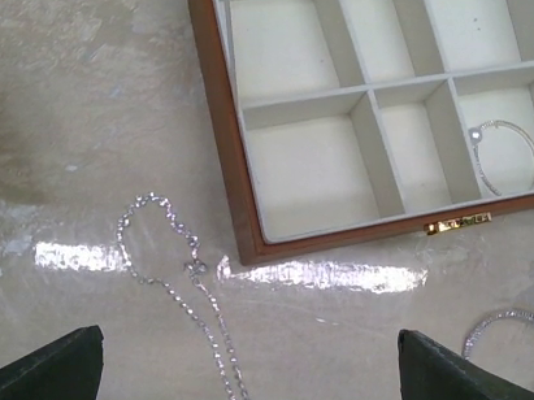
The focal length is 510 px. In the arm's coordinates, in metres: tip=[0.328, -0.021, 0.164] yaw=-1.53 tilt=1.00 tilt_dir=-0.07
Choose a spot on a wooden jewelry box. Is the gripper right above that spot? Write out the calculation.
Wooden jewelry box: pixel (364, 61)
Going straight down, the gripper lands at: (213, 334)
Gap right in the picture ≈ 0.084 m
Gap up in the picture ≈ 0.160 m
Picture right, in the arm's axes = (cos(yaw), sin(yaw)) = (cos(-1.53), sin(-1.53)) = (0.041, -0.999)
Picture up, in the arm's axes = (-sin(yaw), cos(yaw)) = (0.999, 0.041)
Move = gap right · picture right + gap up · picture up = 0.084 · (0.041, -0.999) + 0.160 · (0.999, 0.041) = (0.163, -0.077) m
Goal = tip + move = (0.328, -0.021) + (0.163, -0.077) = (0.491, -0.098) m
Distance to move = √(0.163² + (-0.077)²) = 0.180 m
Lined up (within 0.02 m)? 0.180 ≥ 0.02, so no
